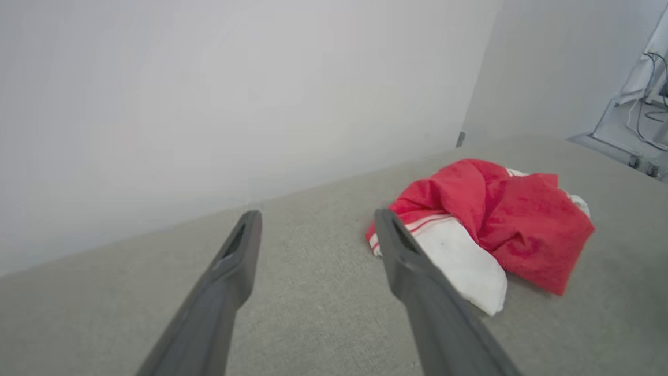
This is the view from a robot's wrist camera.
Prompt: What's the depth of the garment at 506,216 in this frame (millimeters)? Answer in JSON.
Response: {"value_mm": 299}

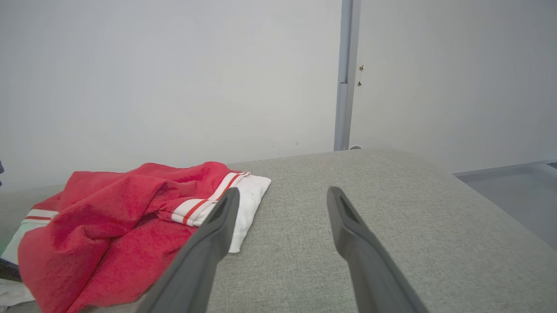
Prompt: What's the depth of the plain white wall at 173,78 in this frame (millimeters)? Answer in JSON.
Response: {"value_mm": 442}

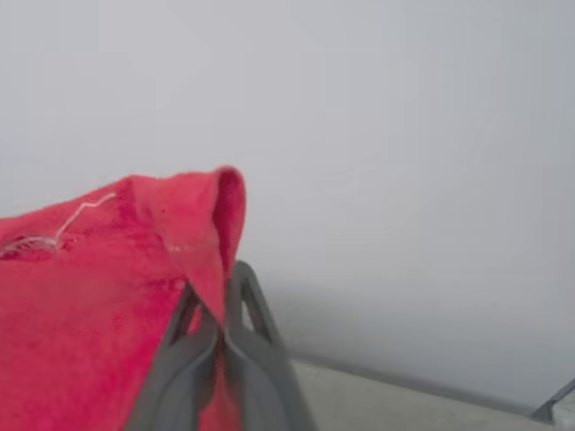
Prompt: What's the depth of the spot at 297,20 in this frame (millimeters)? Answer in JSON.
Response: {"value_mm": 247}

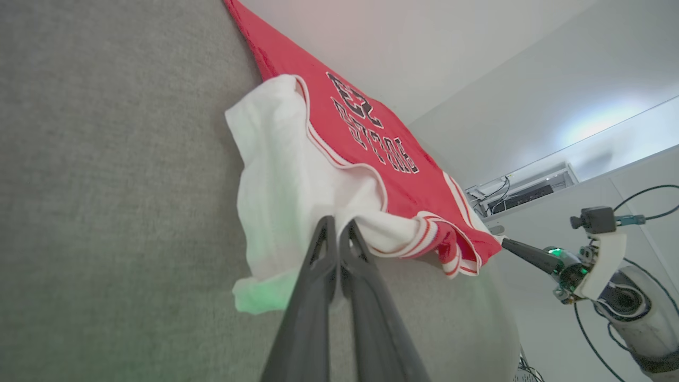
Prompt: What's the depth of the pale wall at 424,42 in this frame (millimeters)? Answer in JSON.
Response: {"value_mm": 485}

